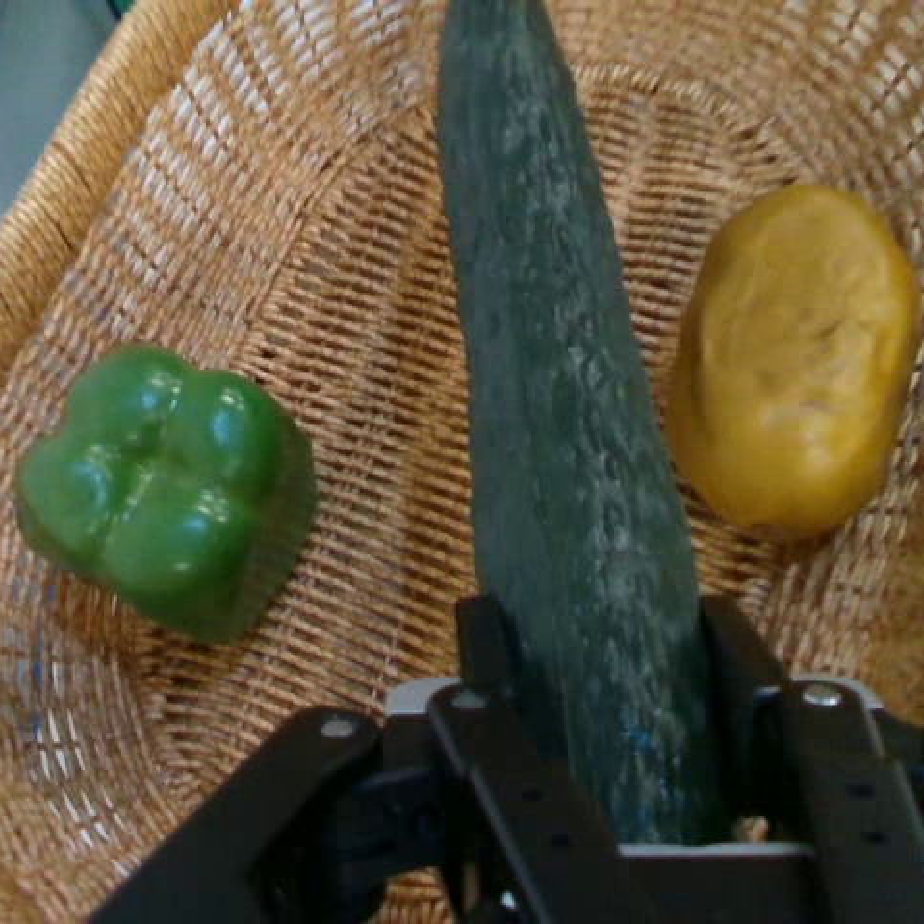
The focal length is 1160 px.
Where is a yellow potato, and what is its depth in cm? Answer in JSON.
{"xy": [795, 360], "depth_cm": 26.8}
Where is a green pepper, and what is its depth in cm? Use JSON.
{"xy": [168, 491], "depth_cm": 26.8}
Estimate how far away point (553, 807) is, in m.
0.109
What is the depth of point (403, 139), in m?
0.388
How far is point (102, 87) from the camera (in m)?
0.331
